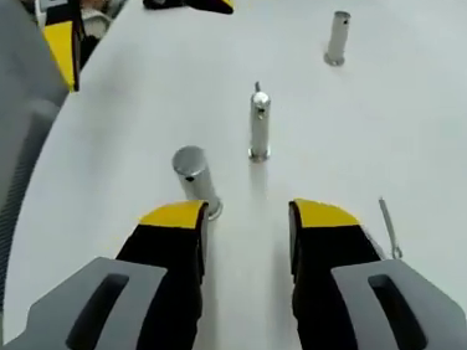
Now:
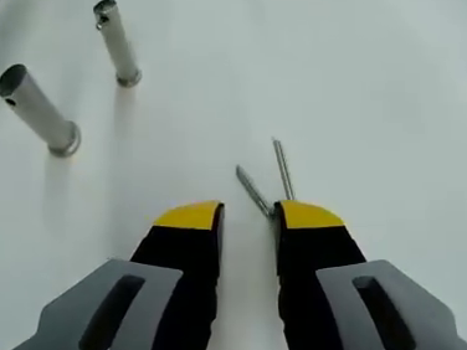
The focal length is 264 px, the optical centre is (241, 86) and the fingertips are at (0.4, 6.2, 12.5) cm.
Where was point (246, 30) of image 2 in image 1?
[346, 110]
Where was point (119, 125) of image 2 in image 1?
[257, 194]
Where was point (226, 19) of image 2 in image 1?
[328, 100]
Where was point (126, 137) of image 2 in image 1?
[264, 203]
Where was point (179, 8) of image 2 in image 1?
[287, 90]
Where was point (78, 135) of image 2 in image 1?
[221, 203]
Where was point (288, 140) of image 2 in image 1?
[389, 199]
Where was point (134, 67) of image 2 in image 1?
[266, 146]
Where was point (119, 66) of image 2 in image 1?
[256, 145]
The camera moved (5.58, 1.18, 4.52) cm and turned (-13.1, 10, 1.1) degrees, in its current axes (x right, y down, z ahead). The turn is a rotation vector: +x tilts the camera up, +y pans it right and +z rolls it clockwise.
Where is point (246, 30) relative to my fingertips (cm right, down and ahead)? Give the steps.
Same point in image 1: (346, 110)
Lens distortion: too large to triangulate
Estimated depth ≈ 21.3 cm
Right of the camera = (x − centre x) × depth ÷ focal length = (246 − 241) × 21.3 ÷ 264 = 0.4 cm
Down from the camera = (y − centre y) × depth ÷ focal length = (30 − 86) × 21.3 ÷ 264 = -4.5 cm
Offset = (right, down, depth) − fingertips = (0.4, -4.5, 21.3) − (0.4, 6.2, 12.5) = (0.0, -10.7, 8.8) cm
If I closed now, would that point be between the fingertips? no
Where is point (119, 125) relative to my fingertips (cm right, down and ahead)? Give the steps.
Same point in image 1: (257, 194)
Lens distortion: too large to triangulate
Estimated depth ≈ 15.1 cm
Right of the camera ≈ -7.6 cm
Down from the camera ≈ 2.5 cm
Offset = (right, down, depth) − fingertips = (-7.6, 2.5, 15.1) − (0.4, 6.2, 12.5) = (-8.0, -3.7, 2.6) cm
If I closed now, would that point be between the fingertips? no
